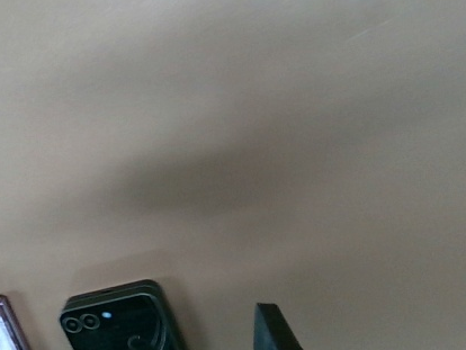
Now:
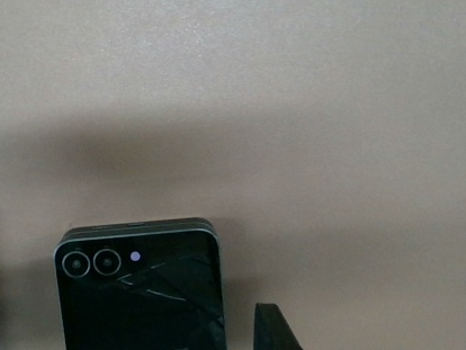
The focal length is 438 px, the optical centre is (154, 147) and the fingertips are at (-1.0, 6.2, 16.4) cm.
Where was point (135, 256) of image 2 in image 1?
[106, 315]
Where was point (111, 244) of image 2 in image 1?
[90, 310]
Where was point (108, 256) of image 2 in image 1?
[89, 317]
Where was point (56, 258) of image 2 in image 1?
[61, 322]
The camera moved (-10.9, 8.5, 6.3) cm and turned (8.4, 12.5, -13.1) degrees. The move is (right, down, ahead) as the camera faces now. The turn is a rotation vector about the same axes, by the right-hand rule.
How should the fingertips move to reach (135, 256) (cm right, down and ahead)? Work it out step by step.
Match in image 1: (106, 315)
Lens distortion: small
Without the rotation = (106, 315) rotated by (-8.4, -12.5, 13.1) degrees = (-52, 377)
Shift in x = -52 - 135 = -187 px
Pixels from centre = -52 - 154 = -206 px
Depth = (focal length * move right - pixels from centre * move ahead) / shift = (438 * (-10.9) - (-206) * 6.3) / (-187) = (-4774.2 - (-1297.8)) / (-187) = -3476.4 / (-187) = 18.6 cm
Right of the camera = (x - centre x) * depth / focal length = (135 - 154) * 18.6 / 438 = -0.8 cm
Down from the camera = (y - centre y) * depth / focal length = (256 - 147) * 18.6 / 438 = 4.6 cm
Offset = (right, down, depth) - fingertips = (-0.8, 4.6, 18.6) - (-1.0, 6.2, 16.4) = (0.2, -1.6, 2.2) cm
Between the fingers? no
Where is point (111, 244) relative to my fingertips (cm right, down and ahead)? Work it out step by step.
Match in image 1: (90, 310)
Lens distortion: small
Without the rotation = (90, 310) rotated by (-8.4, -12.5, 13.1) degrees = (-70, 369)
Shift in x = -70 - 111 = -181 px
Pixels from centre = -70 - 154 = -224 px
Depth = (focal length * move right - pixels from centre * move ahead) / shift = (438 * (-10.9) - (-224) * 6.3) / (-181) = (-4774.2 - (-1411.2)) / (-181) = -3363 / (-181) = 18.6 cm
Right of the camera = (x - centre x) * depth / focal length = (111 - 154) * 18.6 / 438 = -1.8 cm
Down from the camera = (y - centre y) * depth / focal length = (244 - 147) * 18.6 / 438 = 4.1 cm
Offset = (right, down, depth) - fingertips = (-1.8, 4.1, 18.6) - (-1.0, 6.2, 16.4) = (-0.8, -2.1, 2.2) cm
Between the fingers? no
